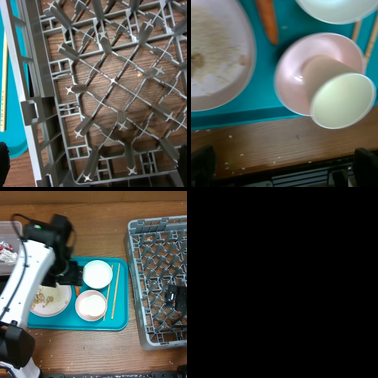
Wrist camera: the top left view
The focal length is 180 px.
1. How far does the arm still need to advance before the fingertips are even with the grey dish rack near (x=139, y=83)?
0.190 metres
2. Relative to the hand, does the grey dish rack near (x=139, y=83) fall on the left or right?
right
